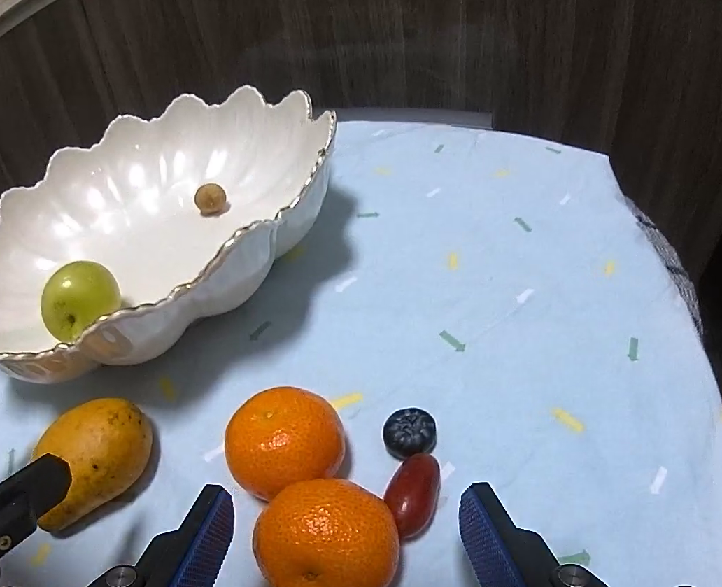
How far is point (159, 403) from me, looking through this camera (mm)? 193 millimeters
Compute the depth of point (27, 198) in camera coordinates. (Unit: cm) 28.1 centimeters
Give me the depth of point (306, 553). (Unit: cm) 10.6 centimeters
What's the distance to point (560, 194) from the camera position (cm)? 28.8 centimeters
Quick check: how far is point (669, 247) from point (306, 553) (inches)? 12.3 inches
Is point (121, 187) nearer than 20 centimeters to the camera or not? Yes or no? no
